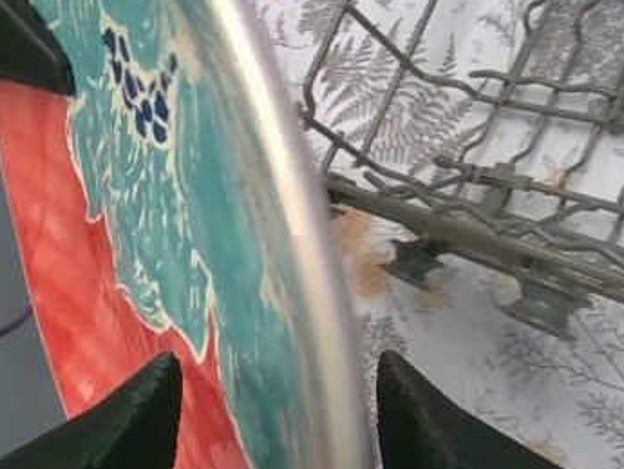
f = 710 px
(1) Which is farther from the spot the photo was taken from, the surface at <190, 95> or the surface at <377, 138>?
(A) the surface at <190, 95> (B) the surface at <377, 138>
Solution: B
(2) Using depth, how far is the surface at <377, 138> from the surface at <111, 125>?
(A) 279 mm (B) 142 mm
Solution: A
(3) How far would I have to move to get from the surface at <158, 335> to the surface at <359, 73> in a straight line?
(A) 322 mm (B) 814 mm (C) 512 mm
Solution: A
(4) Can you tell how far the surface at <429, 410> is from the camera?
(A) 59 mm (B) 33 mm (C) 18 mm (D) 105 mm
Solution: D
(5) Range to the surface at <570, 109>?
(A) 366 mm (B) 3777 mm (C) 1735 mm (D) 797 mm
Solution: A
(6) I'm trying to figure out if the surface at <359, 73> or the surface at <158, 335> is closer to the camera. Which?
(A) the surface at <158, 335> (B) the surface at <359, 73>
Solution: A
